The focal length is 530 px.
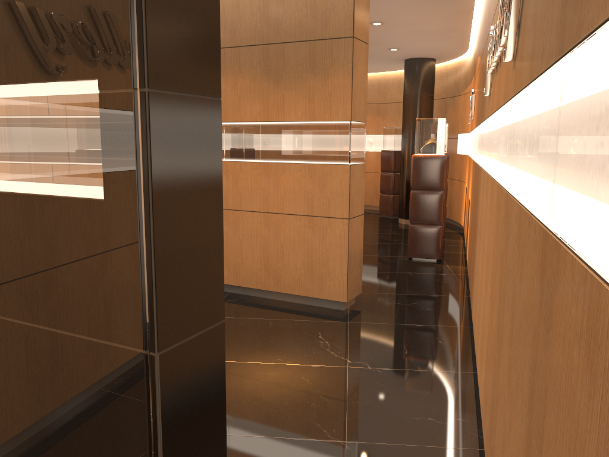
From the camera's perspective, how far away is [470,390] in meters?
3.59

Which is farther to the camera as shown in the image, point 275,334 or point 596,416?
point 275,334

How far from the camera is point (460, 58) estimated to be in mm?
10429

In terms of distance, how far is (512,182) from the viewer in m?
2.14

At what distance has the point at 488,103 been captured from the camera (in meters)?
4.04

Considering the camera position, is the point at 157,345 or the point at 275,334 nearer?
the point at 157,345

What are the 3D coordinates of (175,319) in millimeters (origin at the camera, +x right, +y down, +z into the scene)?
(-458, 323, 1867)

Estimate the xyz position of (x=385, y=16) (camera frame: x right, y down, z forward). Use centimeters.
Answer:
(108, -282, 702)

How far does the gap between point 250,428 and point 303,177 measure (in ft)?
8.90

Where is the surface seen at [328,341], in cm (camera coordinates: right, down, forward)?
(20, 95, 445)

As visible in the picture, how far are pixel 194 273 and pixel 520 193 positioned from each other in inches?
47.6

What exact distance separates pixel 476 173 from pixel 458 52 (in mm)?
5032

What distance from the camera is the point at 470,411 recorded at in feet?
10.8

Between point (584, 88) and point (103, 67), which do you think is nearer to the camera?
point (584, 88)

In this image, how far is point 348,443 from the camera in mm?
2936

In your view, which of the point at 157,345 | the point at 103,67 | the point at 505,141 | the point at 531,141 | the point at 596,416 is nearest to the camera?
the point at 596,416

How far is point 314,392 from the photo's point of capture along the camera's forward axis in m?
3.53

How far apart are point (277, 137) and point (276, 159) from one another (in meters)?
0.22

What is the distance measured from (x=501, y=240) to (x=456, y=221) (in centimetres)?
851

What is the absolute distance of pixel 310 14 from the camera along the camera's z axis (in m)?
4.93

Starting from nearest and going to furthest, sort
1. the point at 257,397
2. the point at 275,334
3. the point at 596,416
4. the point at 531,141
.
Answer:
the point at 596,416 < the point at 531,141 < the point at 257,397 < the point at 275,334

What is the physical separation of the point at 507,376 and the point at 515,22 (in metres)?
1.38

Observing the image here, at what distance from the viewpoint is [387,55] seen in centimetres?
1006
